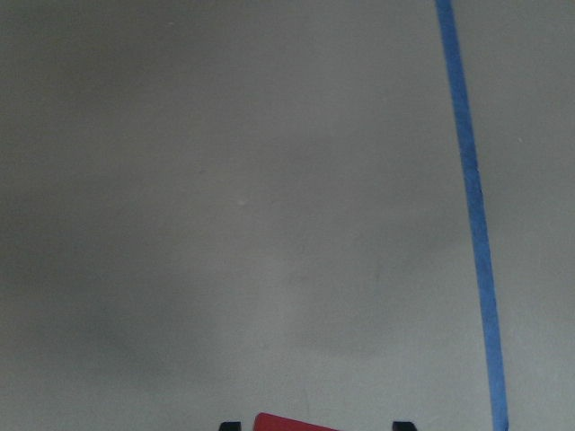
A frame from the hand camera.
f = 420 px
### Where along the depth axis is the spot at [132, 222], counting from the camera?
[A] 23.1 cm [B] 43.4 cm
A

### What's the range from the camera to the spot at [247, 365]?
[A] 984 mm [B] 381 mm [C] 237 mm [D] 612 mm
C

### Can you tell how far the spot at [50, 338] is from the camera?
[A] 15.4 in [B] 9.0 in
B

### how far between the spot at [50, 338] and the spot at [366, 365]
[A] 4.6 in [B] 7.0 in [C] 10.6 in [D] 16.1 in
B

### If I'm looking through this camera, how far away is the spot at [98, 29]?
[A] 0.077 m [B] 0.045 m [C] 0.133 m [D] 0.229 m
D

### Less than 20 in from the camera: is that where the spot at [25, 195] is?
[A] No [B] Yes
B

